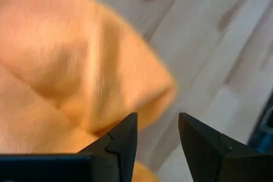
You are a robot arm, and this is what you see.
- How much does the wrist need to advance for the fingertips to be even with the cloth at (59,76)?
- about 0.05 m
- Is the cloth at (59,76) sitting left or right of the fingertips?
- left
